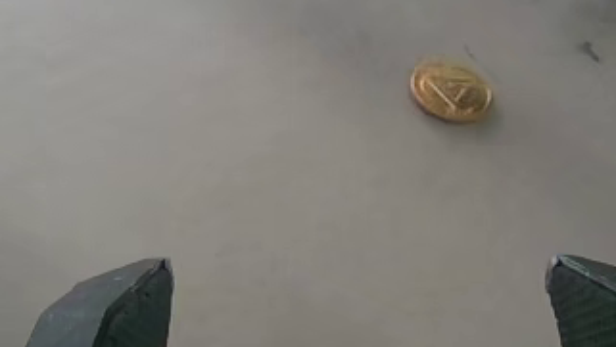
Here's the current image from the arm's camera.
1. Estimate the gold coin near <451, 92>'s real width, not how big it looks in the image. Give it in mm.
23 mm
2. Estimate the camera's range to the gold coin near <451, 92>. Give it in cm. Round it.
21 cm
